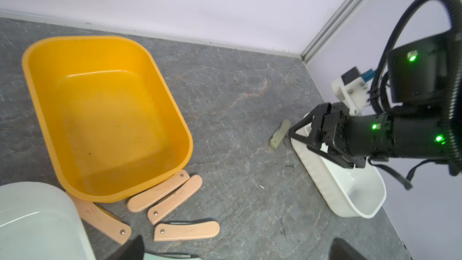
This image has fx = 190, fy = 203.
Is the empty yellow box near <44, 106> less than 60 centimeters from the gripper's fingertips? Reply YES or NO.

YES

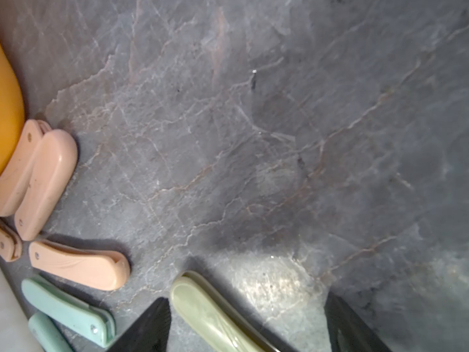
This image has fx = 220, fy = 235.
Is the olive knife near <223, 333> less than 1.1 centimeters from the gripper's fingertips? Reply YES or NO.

NO

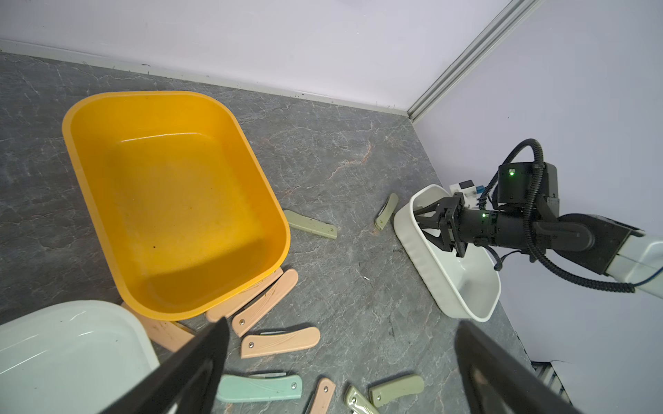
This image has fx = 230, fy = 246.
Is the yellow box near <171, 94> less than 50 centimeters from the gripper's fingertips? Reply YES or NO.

YES

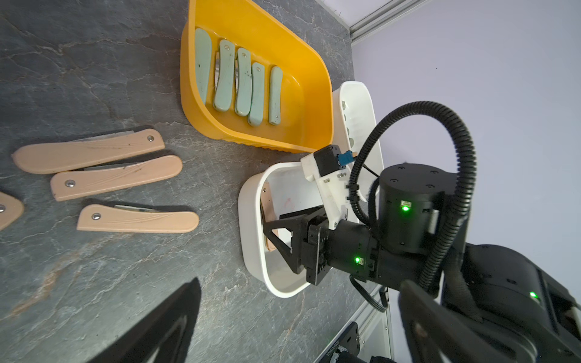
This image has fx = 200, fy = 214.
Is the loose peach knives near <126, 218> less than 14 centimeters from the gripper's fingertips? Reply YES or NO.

NO

